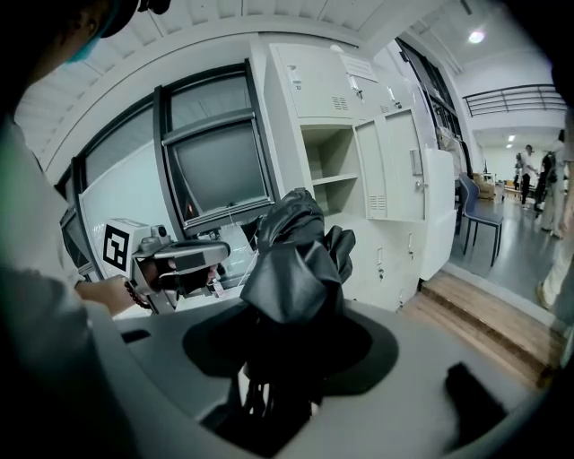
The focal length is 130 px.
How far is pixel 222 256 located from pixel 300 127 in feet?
1.606

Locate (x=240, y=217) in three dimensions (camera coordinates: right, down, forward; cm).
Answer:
(-39.8, -9.6, 108.9)

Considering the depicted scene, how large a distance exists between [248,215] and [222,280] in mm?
776

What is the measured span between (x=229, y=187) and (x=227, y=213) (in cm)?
28.6

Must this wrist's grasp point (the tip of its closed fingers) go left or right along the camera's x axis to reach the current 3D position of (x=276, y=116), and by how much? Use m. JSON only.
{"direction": "left", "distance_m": 0.051}

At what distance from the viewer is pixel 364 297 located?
68.7 centimetres

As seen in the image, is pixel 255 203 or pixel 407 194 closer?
pixel 407 194

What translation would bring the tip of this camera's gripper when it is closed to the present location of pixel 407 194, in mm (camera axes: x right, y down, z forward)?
(448, -179, 293)

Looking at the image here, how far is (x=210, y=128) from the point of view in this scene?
2.995ft

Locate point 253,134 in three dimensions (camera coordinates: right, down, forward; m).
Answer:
(-0.316, -0.854, 1.052)

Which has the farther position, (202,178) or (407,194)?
(202,178)

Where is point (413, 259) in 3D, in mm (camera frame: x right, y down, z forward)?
(861, 212, 732)

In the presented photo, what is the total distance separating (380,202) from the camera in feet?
1.642

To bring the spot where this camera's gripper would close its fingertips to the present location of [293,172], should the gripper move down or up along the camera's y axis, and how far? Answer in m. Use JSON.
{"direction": "up", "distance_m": 0.293}

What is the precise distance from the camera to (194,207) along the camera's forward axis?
3.846 ft

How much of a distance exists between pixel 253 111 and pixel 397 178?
1193 mm

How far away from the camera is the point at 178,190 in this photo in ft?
3.219

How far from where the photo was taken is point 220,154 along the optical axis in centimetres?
106.4

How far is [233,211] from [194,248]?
1004 mm

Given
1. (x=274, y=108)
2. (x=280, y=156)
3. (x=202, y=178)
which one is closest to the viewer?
(x=274, y=108)

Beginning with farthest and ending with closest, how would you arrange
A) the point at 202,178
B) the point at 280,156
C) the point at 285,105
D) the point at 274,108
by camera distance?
1. the point at 202,178
2. the point at 280,156
3. the point at 274,108
4. the point at 285,105

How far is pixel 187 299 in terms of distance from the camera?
1118 millimetres

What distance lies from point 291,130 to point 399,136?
398 millimetres

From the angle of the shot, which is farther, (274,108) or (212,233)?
(212,233)

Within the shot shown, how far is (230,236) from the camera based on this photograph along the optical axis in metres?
1.201

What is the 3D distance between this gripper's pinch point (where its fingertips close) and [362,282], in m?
0.722

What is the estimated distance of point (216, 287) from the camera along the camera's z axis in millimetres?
1027
